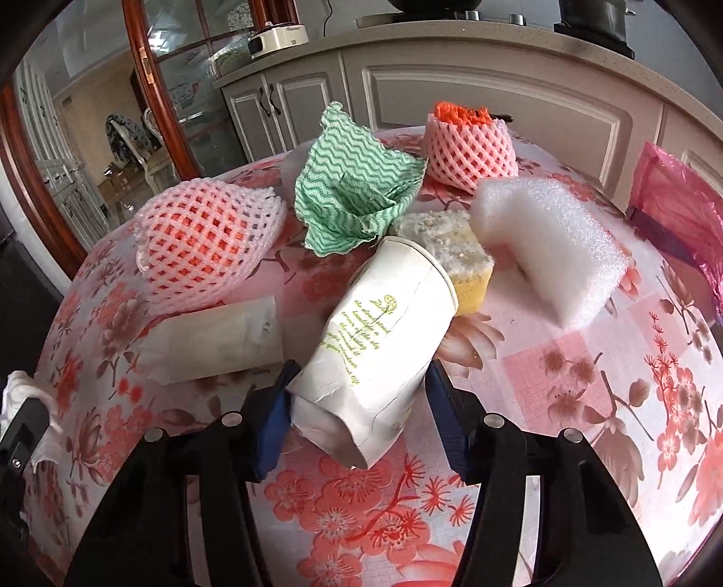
### The crushed white paper cup: less than 15 cm from camera? Reply YES or NO.
YES

### Does the spot at (x=441, y=379) lie farther from the camera than the yellow sponge? Reply YES or NO.
NO

